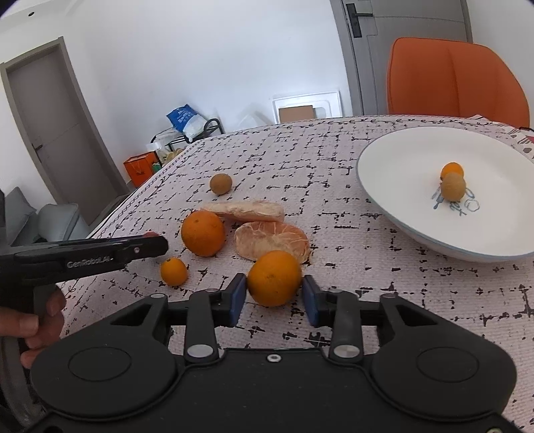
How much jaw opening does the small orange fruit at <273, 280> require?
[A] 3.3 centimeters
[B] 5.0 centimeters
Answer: A
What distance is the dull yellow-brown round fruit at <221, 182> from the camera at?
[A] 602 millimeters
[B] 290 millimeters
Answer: B
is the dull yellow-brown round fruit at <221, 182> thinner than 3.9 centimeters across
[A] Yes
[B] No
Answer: A
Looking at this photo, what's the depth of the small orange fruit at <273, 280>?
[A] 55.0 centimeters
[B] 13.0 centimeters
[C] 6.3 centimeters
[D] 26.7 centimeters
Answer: B
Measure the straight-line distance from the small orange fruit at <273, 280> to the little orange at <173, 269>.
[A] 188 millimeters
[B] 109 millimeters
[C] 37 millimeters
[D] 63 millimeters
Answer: B
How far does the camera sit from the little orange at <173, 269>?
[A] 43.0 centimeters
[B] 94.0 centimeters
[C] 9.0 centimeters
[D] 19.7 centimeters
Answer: D
